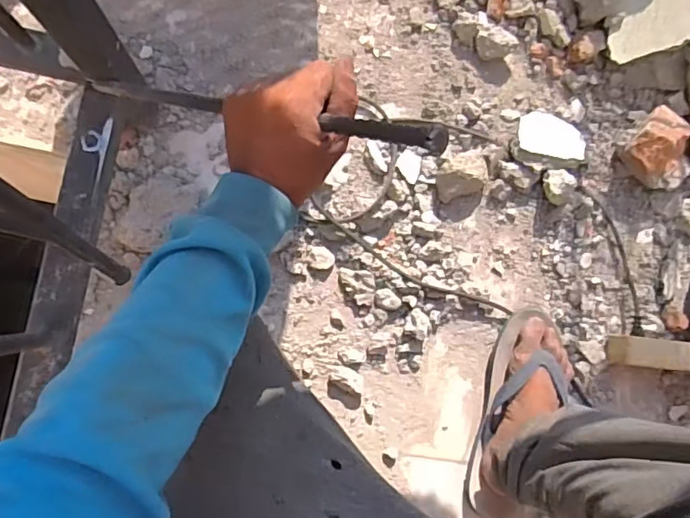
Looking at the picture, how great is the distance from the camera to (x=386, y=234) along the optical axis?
76.8 centimetres

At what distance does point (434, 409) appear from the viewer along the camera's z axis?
2.488 feet

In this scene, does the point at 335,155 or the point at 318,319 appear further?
the point at 318,319

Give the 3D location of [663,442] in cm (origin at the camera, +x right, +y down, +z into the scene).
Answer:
(30.5, 17.5, 51.9)

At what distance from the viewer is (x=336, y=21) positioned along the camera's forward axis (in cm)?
79.0

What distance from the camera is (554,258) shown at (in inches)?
30.96

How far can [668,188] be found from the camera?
0.80 m

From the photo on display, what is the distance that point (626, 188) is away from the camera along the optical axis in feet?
2.66

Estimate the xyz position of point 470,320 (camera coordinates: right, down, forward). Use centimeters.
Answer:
(17.5, 8.6, 77.1)

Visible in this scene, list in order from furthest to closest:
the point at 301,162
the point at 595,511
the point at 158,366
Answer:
the point at 595,511 > the point at 301,162 > the point at 158,366

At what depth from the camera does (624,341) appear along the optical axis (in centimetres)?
75.0

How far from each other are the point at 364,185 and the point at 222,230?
42.8 centimetres

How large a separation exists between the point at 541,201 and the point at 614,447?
0.36m

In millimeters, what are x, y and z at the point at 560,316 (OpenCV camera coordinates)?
(305, 82, 778)

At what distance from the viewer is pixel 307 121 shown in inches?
14.50

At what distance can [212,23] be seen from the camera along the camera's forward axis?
76.7 centimetres

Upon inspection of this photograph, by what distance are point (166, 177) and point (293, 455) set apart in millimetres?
424

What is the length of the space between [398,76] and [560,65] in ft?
0.80

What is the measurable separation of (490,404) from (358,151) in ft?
1.27

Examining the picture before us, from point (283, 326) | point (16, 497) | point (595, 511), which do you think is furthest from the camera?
point (283, 326)

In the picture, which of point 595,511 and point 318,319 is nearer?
point 595,511

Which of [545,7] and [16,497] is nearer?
[16,497]

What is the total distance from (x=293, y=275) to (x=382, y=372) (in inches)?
6.96
